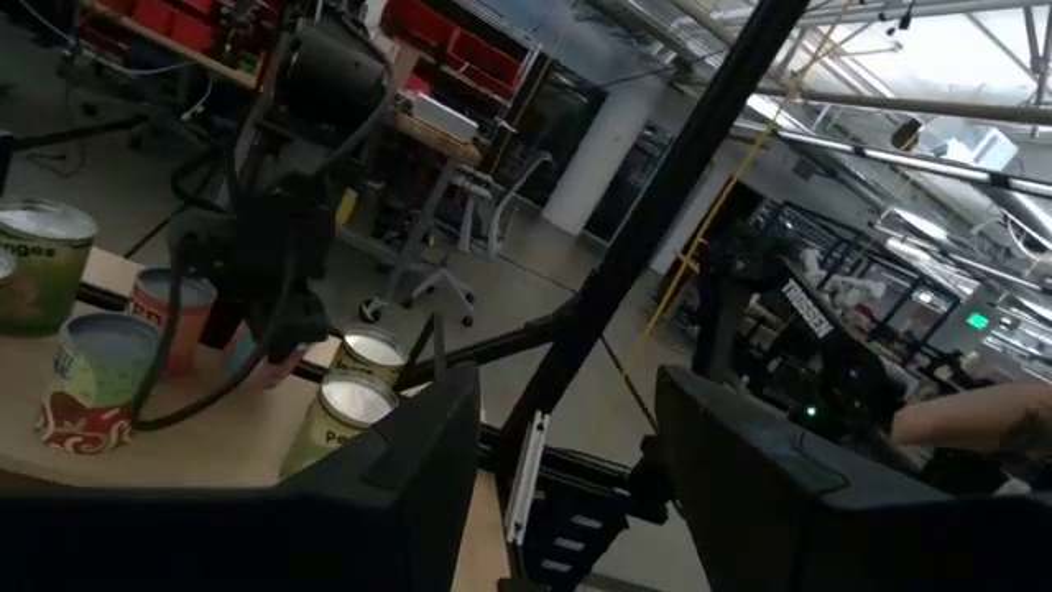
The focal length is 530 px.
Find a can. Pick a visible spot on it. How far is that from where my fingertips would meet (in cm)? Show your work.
Where the fingertips would meet: pixel (579, 394), depth ~ 11.0 cm
Can: pixel (107, 339), depth ~ 37.9 cm
Ahead = object depth - fingertip depth = 37.9 - 11.0 = 26.9 cm
Right of the fingertips ~ -31.3 cm
Down from the fingertips ~ 0.8 cm
Straight-line distance = sqrt(ahead**2 + right**2 + down**2) = sqrt(26.9**2 + (-31.3)**2 + 0.8**2) = 41.3 cm
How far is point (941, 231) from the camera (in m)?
4.86
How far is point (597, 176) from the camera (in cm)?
548.9
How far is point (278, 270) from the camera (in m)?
0.39
